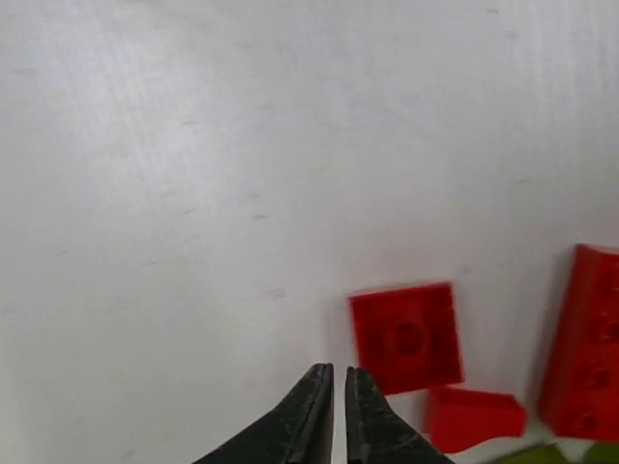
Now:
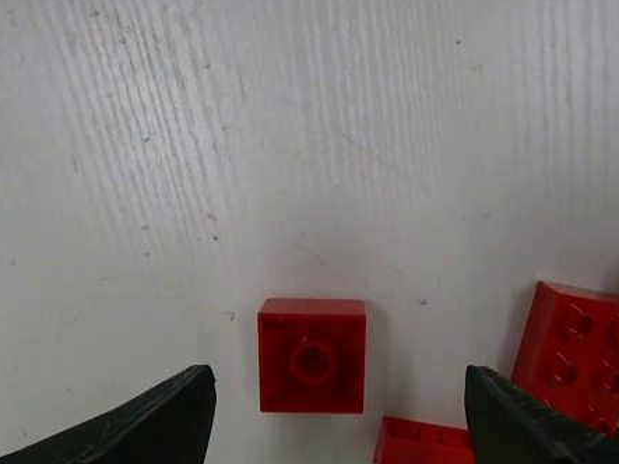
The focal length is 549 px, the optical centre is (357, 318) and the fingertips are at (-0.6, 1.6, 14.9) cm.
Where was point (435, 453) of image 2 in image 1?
[485, 418]
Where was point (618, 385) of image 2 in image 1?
out of view
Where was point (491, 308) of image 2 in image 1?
[532, 272]
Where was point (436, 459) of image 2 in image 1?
[487, 423]
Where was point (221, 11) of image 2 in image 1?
out of view
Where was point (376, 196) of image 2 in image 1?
[419, 168]
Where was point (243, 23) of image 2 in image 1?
[279, 2]
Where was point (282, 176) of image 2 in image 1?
[327, 152]
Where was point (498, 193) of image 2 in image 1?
[536, 159]
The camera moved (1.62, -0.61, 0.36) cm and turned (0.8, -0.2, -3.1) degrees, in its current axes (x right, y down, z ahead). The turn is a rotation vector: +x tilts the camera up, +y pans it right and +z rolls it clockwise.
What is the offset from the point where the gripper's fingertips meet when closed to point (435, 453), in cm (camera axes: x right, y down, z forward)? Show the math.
Same point in image 1: (485, 418)
Lens distortion: small
Corrected for the turn = (485, 418) rotated by (-0.8, 0.2, 3.1) degrees = (482, 433)
Parallax in x = 482 - 435 = 47 px
Pixels from centre = 482 - 357 = 125 px
Depth = (focal length * move right - pixels from centre * move ahead) / parallax = (549 * 1.62 - 125 * 0.36) / 47 = (889.38 - 45) / 47 = 844.38 / 47 = 18.0 cm
Right of the camera = (x - centre x) * depth / focal length = (435 - 357) * 18.0 / 549 = 2.6 cm
Down from the camera = (y - centre y) * depth / focal length = (453 - 318) * 18.0 / 549 = 4.4 cm
From the fingertips = (right, down, depth) - fingertips = (2.6, 4.4, 18.0) - (-0.6, 1.6, 14.9) = (3.2, 2.8, 3.1) cm
Would the fingertips close on that exact spot? no
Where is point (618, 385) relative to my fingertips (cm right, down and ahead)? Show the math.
Same point in image 1: out of view, so can't triangulate
Depth: about 16.8 cm
Right of the camera = (x - centre x) * depth / focal length = (618 - 357) * 16.8 / 549 = 8.0 cm
Down from the camera = (y - centre y) * depth / focal length = (385 - 318) * 16.8 / 549 = 2.1 cm
From the fingertips = (right, down, depth) - fingertips = (8.0, 2.1, 16.8) - (-0.6, 1.6, 14.9) = (8.6, 0.5, 1.9) cm
Would the fingertips close on that exact spot? no
